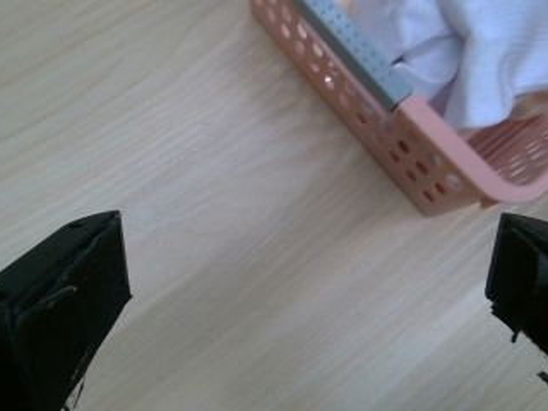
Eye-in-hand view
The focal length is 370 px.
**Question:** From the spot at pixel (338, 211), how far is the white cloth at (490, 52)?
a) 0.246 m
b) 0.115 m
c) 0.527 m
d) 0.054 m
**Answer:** b

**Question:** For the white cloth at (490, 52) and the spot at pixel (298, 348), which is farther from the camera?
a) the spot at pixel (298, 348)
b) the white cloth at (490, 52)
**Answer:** a

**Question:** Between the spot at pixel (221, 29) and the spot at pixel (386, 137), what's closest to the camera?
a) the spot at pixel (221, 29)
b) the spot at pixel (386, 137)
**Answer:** b

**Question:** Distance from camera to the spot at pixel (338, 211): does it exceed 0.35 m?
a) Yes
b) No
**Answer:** b

